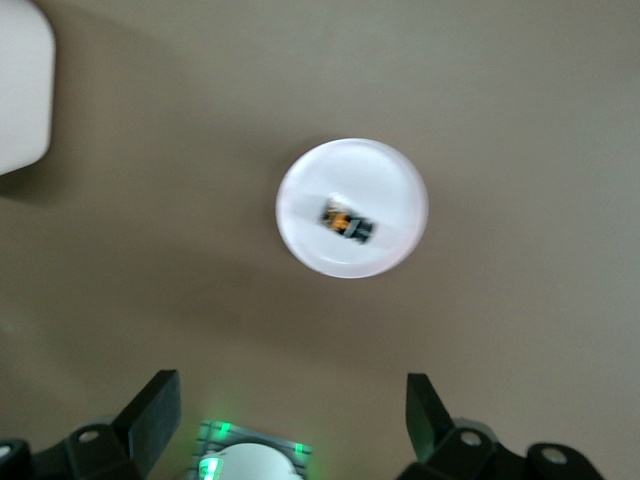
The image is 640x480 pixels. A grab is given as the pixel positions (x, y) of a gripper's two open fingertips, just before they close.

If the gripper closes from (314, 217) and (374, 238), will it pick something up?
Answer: Yes

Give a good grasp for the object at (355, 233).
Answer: [[339, 244], [359, 196]]

